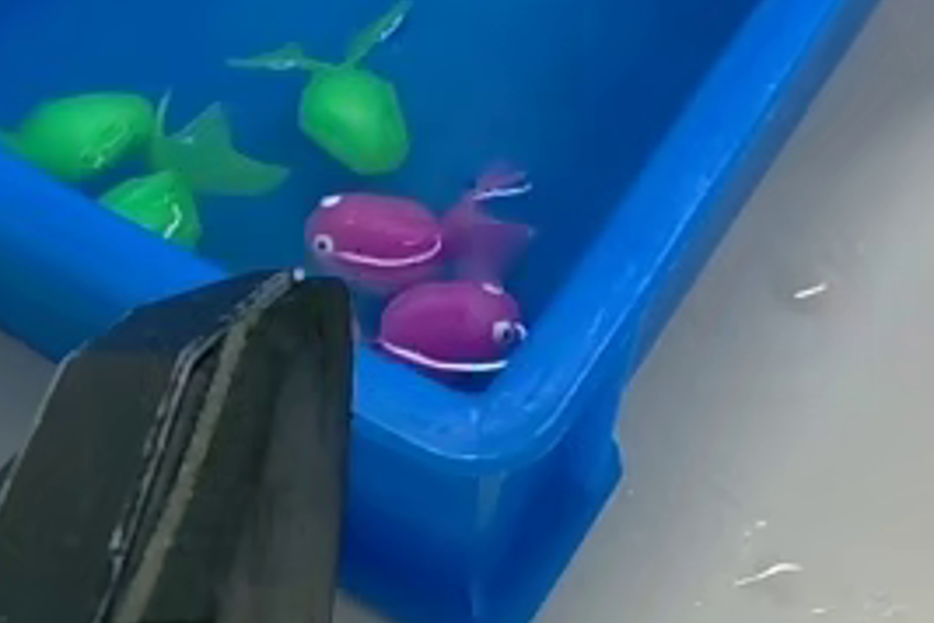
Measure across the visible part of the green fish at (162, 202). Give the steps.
Actual size ~ 1.5 cm
Edges: (120, 182), (199, 221)
Size in pixels = sqrt((199 - 120)**2 + (221 - 182)**2) = 88 px
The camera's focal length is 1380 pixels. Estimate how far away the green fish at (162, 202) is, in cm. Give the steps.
Distance from the camera = focal length * actual size / size in pixels = 1380 * 1.5 / 88 = 23.5 cm
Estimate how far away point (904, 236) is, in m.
0.275
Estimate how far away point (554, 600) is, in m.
0.229
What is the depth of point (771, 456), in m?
0.246
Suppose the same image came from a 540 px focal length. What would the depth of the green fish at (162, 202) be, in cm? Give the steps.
Distance from the camera = focal length * actual size / size in pixels = 540 * 1.5 / 88 = 9.2 cm
